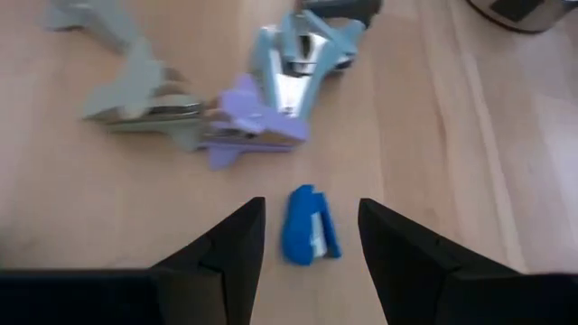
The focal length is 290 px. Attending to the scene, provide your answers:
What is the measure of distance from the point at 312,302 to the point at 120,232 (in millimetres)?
99

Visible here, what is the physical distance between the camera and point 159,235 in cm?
14.1

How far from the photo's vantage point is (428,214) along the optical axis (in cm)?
18.0

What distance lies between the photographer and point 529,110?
23.1 centimetres

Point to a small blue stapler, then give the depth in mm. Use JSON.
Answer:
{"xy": [307, 228], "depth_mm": 142}

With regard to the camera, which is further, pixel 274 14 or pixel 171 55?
pixel 274 14

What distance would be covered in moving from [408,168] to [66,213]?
0.19 m

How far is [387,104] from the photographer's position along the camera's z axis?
20.0 centimetres

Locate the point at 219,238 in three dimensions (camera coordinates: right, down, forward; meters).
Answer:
(-0.017, 0.019, 0.073)

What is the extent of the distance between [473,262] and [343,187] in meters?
0.11

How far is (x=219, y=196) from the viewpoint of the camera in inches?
6.06

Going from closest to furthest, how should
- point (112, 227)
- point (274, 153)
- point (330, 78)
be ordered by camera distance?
1. point (112, 227)
2. point (274, 153)
3. point (330, 78)

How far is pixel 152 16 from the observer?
0.581 feet

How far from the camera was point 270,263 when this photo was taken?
15.0 centimetres

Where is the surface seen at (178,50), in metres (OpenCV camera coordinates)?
(-0.066, -0.067, 0.174)

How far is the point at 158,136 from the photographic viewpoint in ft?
0.51

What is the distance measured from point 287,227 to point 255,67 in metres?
0.10

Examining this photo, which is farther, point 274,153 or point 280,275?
point 274,153
